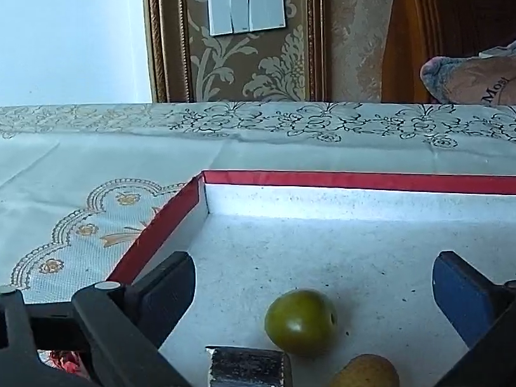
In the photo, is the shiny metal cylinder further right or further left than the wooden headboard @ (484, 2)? left
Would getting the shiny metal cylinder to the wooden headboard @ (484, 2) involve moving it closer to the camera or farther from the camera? farther
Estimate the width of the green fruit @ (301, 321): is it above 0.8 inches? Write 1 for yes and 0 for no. 1
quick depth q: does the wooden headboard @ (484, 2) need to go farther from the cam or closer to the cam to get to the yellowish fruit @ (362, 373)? closer
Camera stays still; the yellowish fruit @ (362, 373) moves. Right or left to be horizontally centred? left
